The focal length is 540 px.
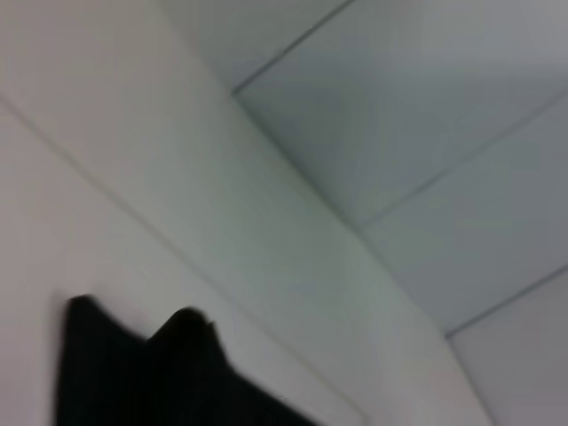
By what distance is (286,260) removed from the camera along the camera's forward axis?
0.578 meters

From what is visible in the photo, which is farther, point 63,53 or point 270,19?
point 270,19

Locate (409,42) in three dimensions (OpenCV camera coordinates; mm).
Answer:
(223, -297, 925)

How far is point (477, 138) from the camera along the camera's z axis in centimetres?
101.2

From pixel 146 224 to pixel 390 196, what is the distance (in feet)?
2.493

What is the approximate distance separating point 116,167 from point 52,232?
0.111m

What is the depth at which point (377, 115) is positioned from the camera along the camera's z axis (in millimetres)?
984

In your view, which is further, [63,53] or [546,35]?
[546,35]

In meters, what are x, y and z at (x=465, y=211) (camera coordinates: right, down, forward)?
(0.374, -0.009, 1.086)

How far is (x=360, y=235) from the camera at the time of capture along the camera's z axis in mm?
1056

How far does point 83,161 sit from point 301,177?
60.6 centimetres

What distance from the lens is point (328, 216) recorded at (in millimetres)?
918

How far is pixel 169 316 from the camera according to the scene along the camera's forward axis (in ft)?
1.065

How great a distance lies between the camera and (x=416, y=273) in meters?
1.158

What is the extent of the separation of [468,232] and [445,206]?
0.268 feet

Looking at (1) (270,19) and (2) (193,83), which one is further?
(1) (270,19)

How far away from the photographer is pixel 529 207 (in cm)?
108.8
